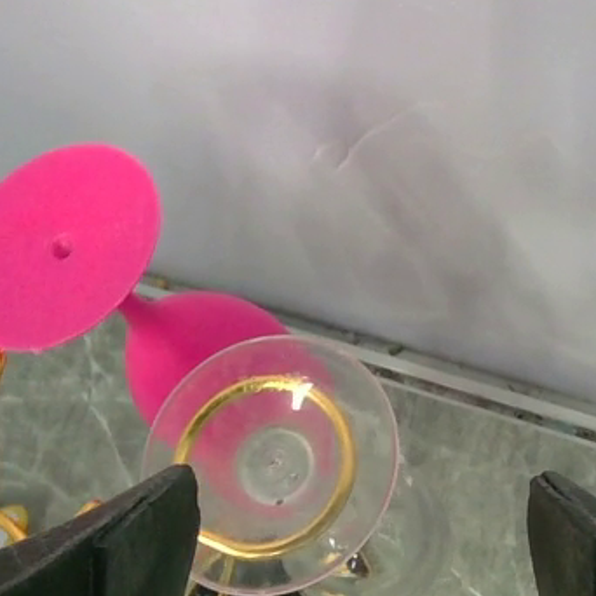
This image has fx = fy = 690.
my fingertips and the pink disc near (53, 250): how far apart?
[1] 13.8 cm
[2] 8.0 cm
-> 1
